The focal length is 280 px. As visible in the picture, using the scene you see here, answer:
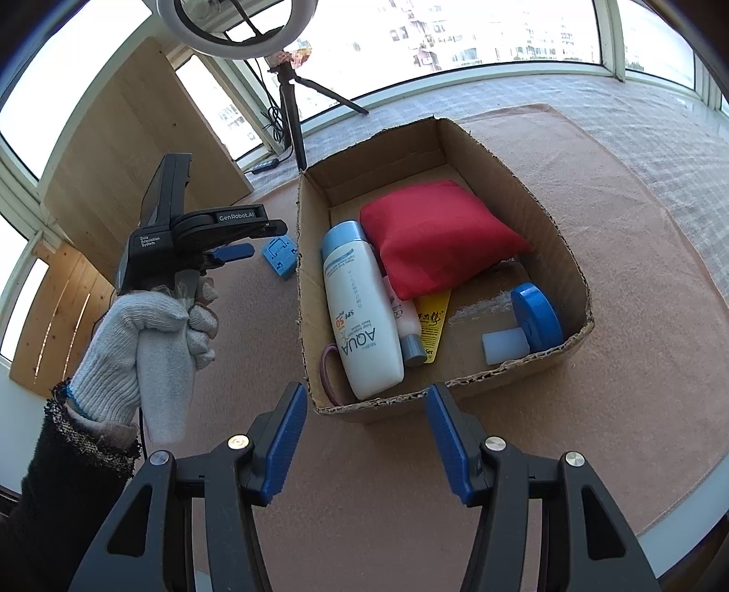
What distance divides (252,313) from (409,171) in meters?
0.234

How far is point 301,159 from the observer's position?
39.2cm

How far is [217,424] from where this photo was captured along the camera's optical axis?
242 millimetres

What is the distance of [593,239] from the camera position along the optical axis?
0.179 meters

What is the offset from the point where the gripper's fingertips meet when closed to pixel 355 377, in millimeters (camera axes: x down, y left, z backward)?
(1, 7, -39)

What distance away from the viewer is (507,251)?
16.9 centimetres

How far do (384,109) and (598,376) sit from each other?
1.735ft

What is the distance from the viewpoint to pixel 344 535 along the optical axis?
15.6 cm

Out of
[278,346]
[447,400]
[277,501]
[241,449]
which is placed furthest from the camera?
[278,346]

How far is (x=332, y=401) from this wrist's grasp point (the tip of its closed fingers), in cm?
3.9

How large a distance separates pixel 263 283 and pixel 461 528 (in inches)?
11.83

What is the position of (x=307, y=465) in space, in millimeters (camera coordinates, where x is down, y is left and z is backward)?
(115, 45, -192)

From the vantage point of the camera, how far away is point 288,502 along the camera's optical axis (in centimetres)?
18.1

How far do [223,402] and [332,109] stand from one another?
0.560 metres

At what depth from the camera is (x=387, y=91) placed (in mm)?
429

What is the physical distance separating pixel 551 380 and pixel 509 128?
0.331m

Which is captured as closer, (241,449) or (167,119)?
(241,449)

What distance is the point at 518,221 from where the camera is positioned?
179mm

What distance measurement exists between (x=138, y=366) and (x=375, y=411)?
0.543 feet

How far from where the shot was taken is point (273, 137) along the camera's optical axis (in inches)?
17.43

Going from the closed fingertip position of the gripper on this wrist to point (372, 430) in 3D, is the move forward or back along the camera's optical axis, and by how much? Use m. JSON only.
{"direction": "forward", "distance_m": 0.058}

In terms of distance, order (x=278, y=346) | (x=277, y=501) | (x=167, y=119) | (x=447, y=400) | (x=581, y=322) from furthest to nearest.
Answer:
(x=167, y=119)
(x=278, y=346)
(x=277, y=501)
(x=581, y=322)
(x=447, y=400)

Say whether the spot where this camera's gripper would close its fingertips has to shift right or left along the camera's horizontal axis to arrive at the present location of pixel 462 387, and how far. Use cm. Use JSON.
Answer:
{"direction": "right", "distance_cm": 4.6}

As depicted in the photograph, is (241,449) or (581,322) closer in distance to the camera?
(241,449)

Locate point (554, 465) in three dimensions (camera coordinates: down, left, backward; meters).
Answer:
(0.047, -0.059, -0.064)

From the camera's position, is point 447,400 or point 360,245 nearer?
point 447,400

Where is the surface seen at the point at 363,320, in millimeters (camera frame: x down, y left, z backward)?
(3, 1, -176)
